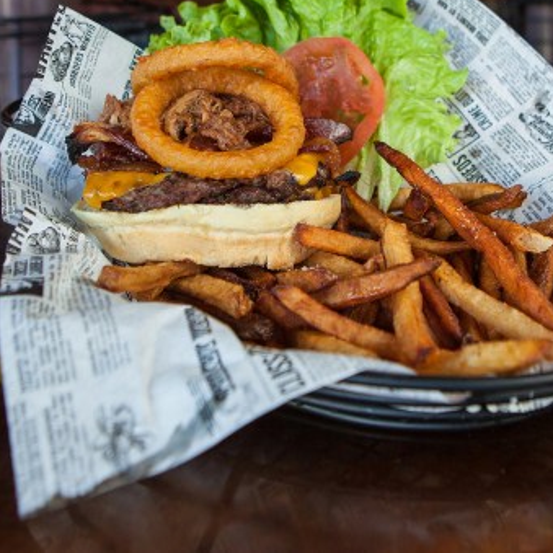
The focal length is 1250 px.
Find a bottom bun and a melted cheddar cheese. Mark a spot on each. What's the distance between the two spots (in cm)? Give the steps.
Bottom bun: at (211, 230), depth ~ 53.3 cm
Melted cheddar cheese: at (141, 178), depth ~ 53.3 cm
Difference across the image ~ 3.7 cm
Depth difference = 53.3 - 53.3 = 0.0 cm
Straight-line distance = sqrt(difference across the image**2 + depth difference**2) = sqrt(3.7**2 + 0.0**2) = 3.7 cm
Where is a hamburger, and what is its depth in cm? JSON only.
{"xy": [261, 123], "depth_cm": 54.4}
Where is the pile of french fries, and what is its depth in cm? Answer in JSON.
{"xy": [405, 281], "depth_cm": 45.3}
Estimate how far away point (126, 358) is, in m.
0.403
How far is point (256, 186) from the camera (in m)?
0.533
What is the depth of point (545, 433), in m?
0.435
